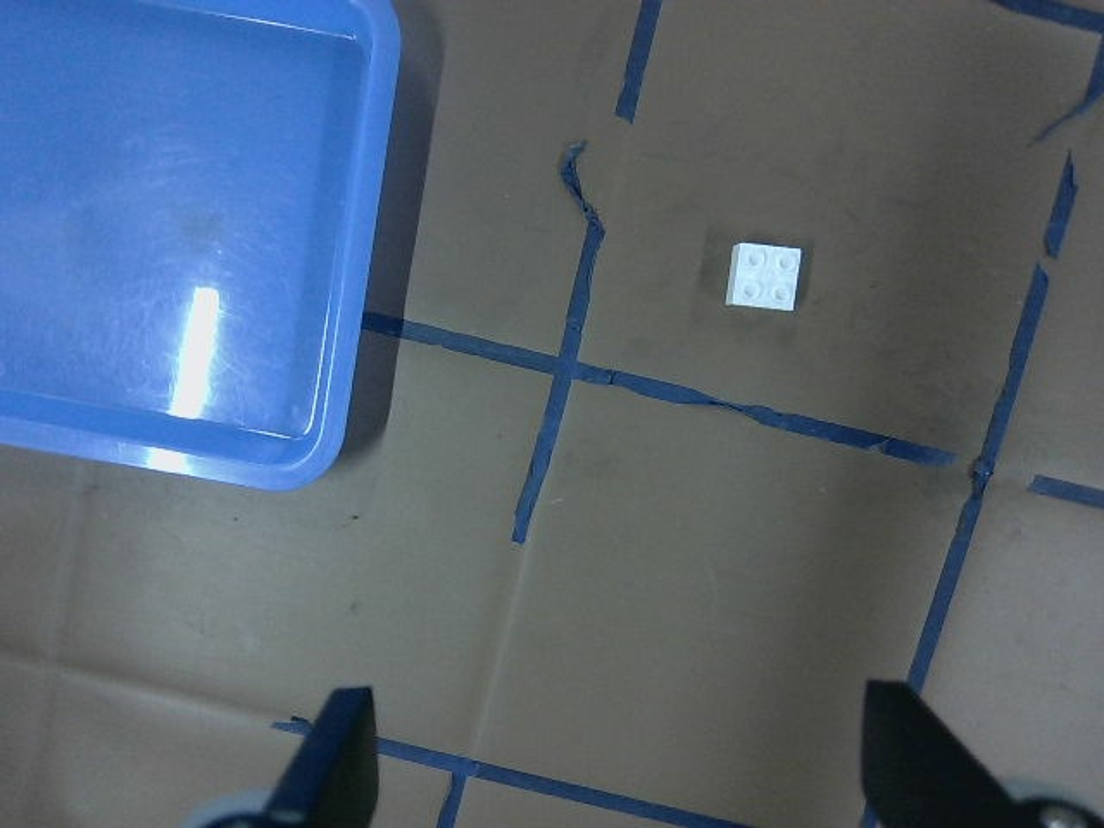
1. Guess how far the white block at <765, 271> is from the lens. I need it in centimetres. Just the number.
40.6
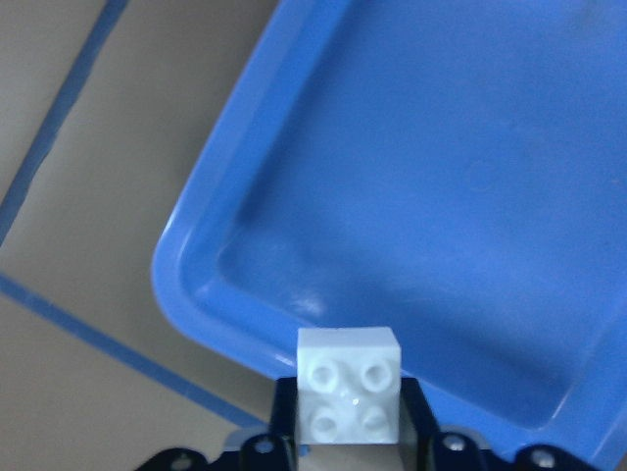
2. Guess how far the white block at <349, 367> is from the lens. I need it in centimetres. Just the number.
14.2
